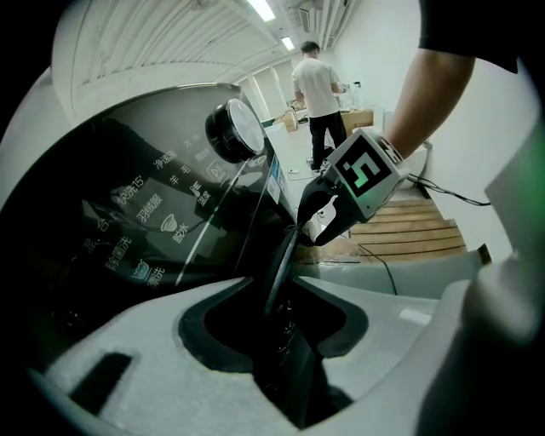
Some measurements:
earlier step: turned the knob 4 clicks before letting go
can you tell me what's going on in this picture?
a wide-angle gripper camera is up close to a dark appliance panel with a round knob and chinese labels, with someone's arm and a black-and-white marker cube on the right and a person in a white top standing further back.
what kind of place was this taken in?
it's an indoor room with white walls and bright ceiling lights.
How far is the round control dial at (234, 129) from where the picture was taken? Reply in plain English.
Maybe 10.3 cm.
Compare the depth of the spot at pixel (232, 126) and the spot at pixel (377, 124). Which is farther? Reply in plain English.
The spot at pixel (377, 124) sits farther back.
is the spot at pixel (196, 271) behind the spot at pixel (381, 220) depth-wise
No.
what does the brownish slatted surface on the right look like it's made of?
wood, by the look of it
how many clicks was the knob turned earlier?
it was turned 4 clicks.
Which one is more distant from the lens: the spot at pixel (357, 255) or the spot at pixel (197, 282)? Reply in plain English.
The spot at pixel (357, 255) is further away.
